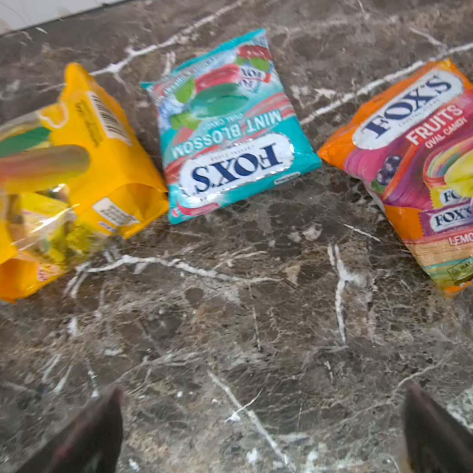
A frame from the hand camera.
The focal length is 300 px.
Placing cropped thumbnails of the yellow packet at (66, 179) and the orange packet at (457, 169) side by side in their original left-to-right order, which would be at the left end, the orange packet at (457, 169) or the yellow packet at (66, 179)? Answer: the yellow packet
Suppose a toss meant for the orange packet at (457, 169) hit the teal packet at (227, 133) instead. Did it go wide to the right or left of the target, as seen by the camera? Answer: left
If this photo were mirrored horizontally, which would appear on the left, the teal packet at (227, 133) or the yellow packet at (66, 179)? Answer: the teal packet
